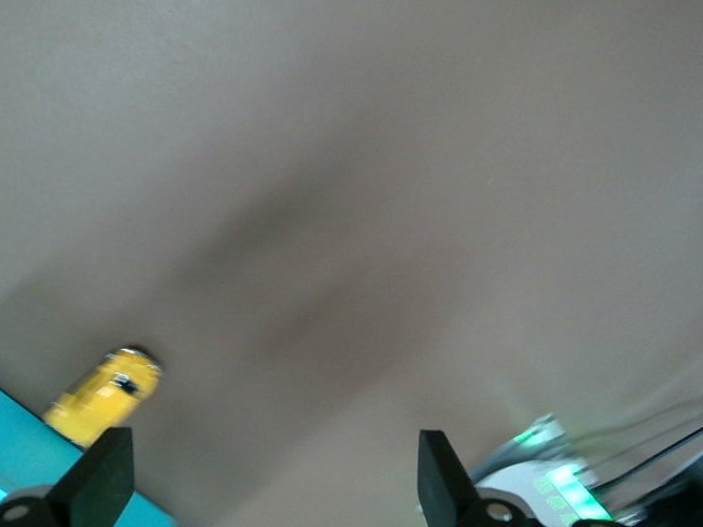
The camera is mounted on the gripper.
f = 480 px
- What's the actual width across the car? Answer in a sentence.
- Edge to edge, the car spans 4.8 centimeters.
